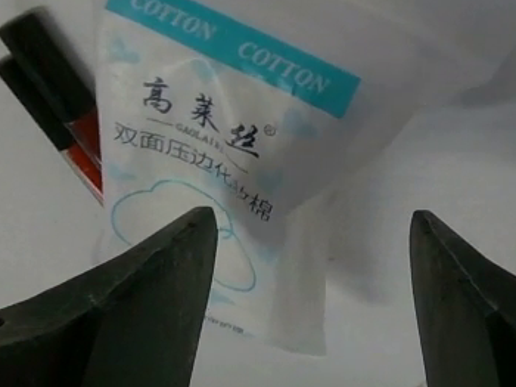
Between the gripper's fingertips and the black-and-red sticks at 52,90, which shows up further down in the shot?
The gripper's fingertips

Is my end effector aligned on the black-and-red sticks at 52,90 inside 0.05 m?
No

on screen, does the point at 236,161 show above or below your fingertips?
Above

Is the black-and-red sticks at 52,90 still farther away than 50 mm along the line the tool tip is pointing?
Yes

